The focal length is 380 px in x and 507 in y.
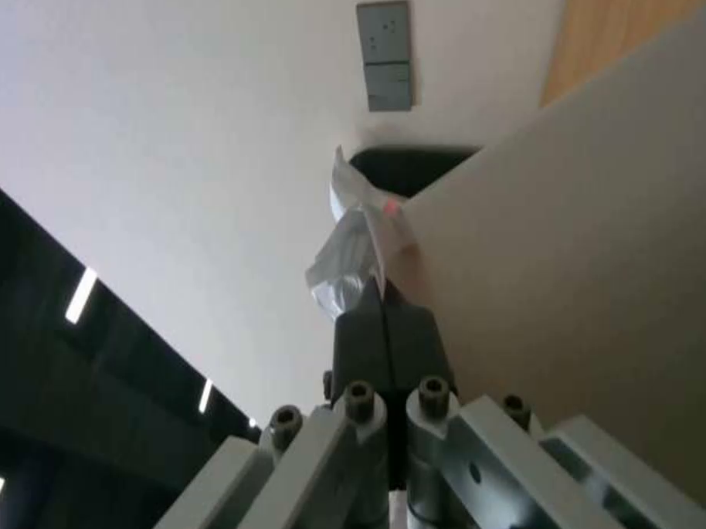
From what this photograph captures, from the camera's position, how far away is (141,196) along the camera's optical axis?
113.4 centimetres

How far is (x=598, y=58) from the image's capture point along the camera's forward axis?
0.42 m

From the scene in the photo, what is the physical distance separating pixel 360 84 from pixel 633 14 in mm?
468

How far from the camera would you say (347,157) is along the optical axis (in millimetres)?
865

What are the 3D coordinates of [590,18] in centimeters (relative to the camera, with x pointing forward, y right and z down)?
(44.7, 28.7, -22.3)

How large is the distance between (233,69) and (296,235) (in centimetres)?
42.8

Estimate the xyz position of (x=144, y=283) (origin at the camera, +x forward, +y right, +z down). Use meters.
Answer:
(1.576, -0.878, 0.059)

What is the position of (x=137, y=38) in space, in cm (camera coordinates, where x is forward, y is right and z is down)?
(75.2, -43.5, -34.4)

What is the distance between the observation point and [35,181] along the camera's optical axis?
119.6cm

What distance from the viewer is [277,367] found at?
1.97 meters

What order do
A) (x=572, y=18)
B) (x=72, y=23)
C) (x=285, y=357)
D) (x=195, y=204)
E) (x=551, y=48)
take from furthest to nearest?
(x=285, y=357) → (x=195, y=204) → (x=72, y=23) → (x=551, y=48) → (x=572, y=18)

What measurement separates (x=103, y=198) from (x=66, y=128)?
0.753ft

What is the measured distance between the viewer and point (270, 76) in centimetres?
75.5

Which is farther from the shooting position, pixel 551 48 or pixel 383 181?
pixel 383 181

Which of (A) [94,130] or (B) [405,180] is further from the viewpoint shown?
(A) [94,130]

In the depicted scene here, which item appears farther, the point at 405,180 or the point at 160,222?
the point at 160,222

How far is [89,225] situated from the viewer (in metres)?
1.32

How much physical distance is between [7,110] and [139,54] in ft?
1.69

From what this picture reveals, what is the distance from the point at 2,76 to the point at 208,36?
598 mm

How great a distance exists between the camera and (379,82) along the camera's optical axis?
0.72 meters

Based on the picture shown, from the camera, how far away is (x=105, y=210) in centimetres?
123.4

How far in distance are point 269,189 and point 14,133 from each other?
2.458ft

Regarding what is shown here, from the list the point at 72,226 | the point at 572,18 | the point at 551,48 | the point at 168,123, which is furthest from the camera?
the point at 72,226
